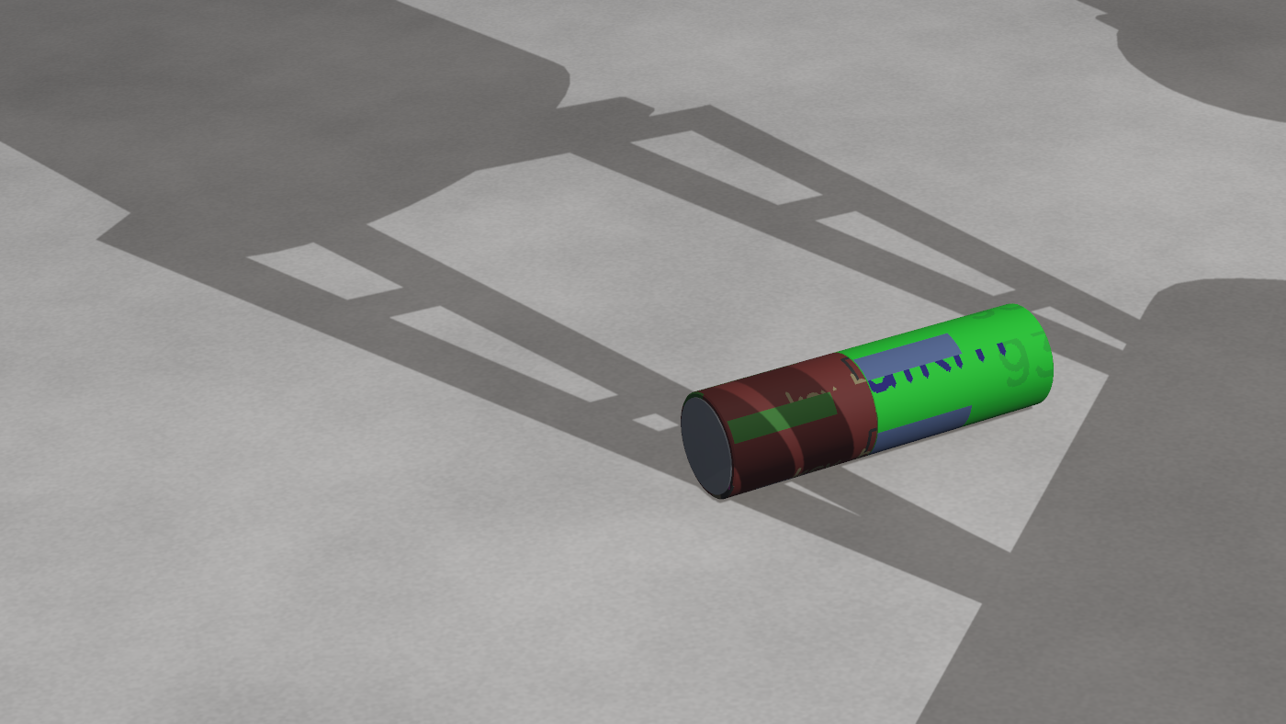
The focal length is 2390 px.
Looking at this photo, what's the depth of point column 1001, row 409? (Unit: mm) Answer: 320mm
Looking at this photo, what's the depth of point column 1079, row 38? (Unit: mm) Answer: 466mm
Looking at this photo, what's the depth of point column 851, row 446? (Unit: mm) Answer: 309mm
Looking at this photo, what's the depth of the battery at column 864, row 400? (Unit: mm) Answer: 308mm
Looking at this photo, what's the depth of point column 867, row 403? (Unit: mm) Answer: 308mm
Looking at this photo, what's the depth of point column 817, row 365? (Unit: mm) Answer: 310mm
i need the depth for point column 799, row 424
(Unit: mm) Answer: 304mm
Give the 3D distance separating point column 1001, row 409 and the battery at column 864, row 400. (Unit: mm) Answer: 23mm
